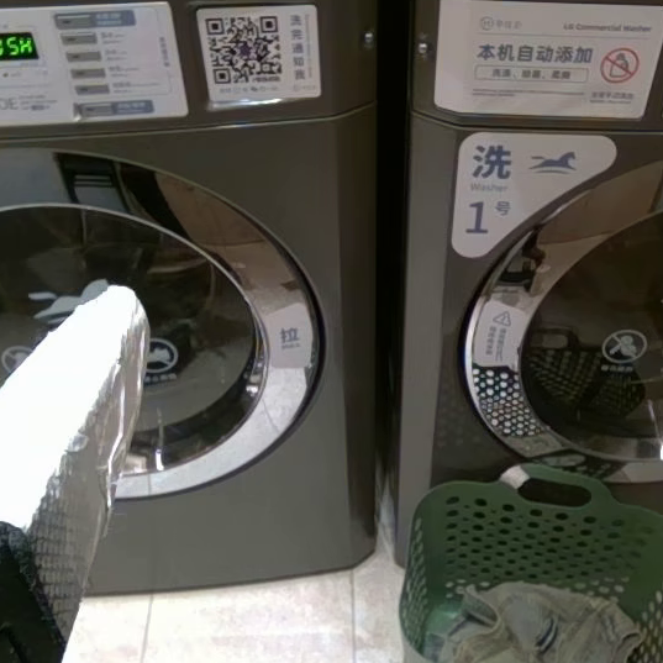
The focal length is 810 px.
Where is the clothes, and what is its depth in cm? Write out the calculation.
Location: (532, 633)
Edges: (455, 617), (627, 657)
Size in pixels = √((627 - 455)² + (657 - 617)²) = 177 px
Actual size ≈ 26.1 cm
Depth = focal length · actual size / size in pixels = 810 · 26.1 / 177 = 119.4 cm
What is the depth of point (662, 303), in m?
0.917
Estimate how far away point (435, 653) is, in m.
1.233
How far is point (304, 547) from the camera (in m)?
1.277
